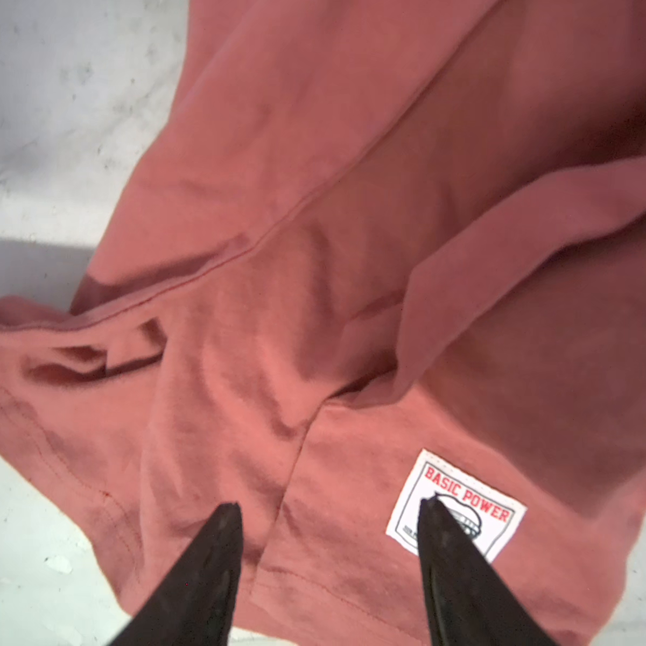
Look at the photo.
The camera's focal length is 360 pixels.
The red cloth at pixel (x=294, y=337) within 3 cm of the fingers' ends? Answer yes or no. No
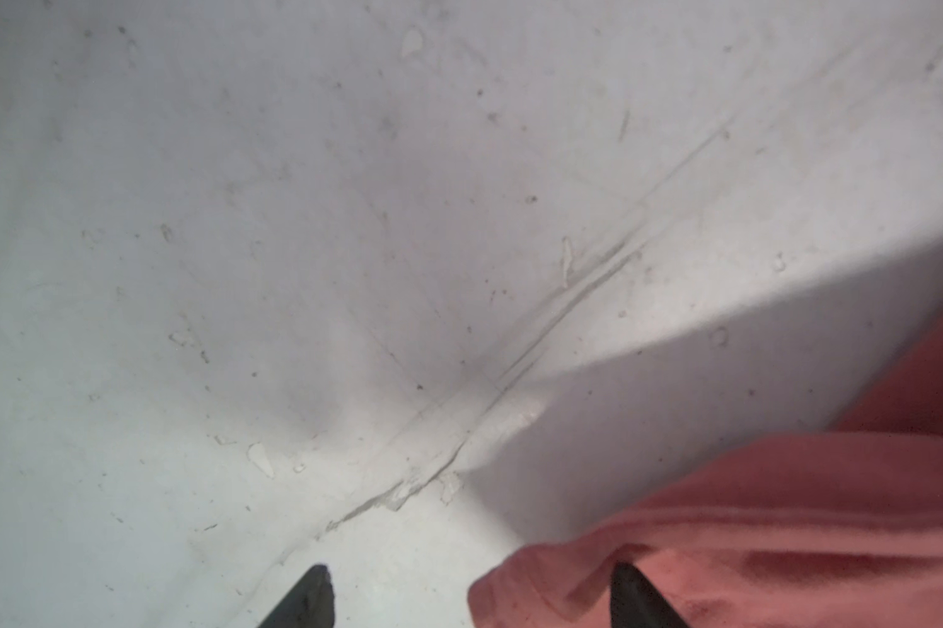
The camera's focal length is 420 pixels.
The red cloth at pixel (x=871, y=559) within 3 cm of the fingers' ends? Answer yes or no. No
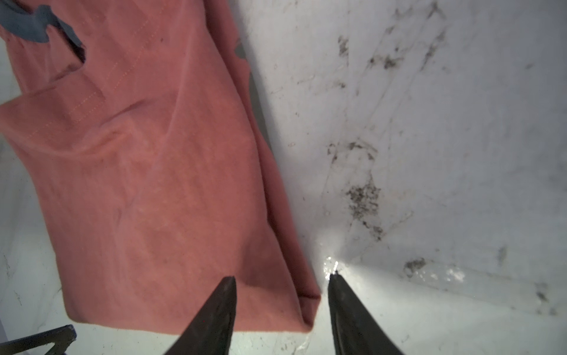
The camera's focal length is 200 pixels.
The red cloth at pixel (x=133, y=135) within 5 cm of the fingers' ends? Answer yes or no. No
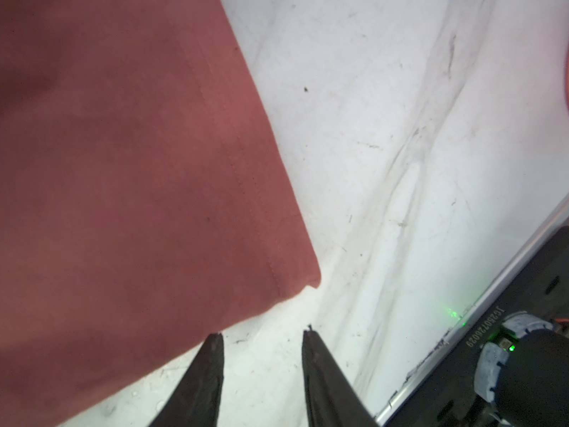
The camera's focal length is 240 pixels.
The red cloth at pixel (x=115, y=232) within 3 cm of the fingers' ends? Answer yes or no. No
